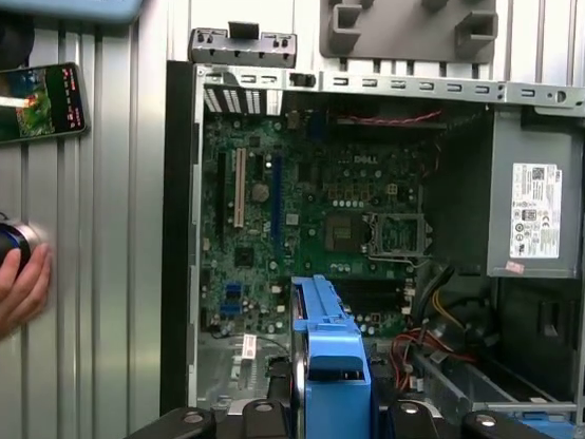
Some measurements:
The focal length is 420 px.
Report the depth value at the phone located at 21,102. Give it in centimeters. Close to 46.3 cm.
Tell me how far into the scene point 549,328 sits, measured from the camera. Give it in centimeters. I'd estimate 34.9 cm.
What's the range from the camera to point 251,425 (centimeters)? Roughly 10.3 cm from the viewpoint.
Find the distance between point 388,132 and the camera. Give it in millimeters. About 372 mm from the camera.
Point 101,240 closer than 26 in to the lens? Yes.
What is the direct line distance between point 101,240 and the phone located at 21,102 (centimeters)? ~17.5 cm
